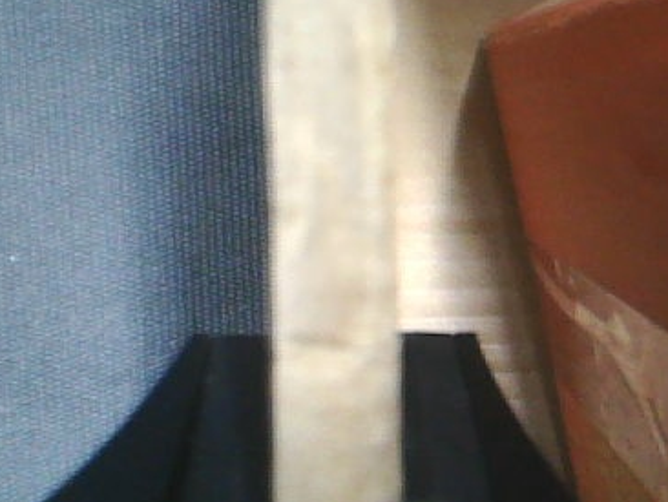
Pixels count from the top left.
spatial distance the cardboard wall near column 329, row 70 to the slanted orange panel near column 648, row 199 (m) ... 0.09
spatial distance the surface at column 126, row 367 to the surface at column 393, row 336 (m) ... 0.20
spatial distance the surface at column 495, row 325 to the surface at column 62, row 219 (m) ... 0.13
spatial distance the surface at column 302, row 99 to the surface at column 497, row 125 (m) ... 0.20
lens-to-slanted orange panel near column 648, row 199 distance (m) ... 0.15
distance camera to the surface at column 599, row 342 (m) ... 0.20
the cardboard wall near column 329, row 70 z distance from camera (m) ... 0.07
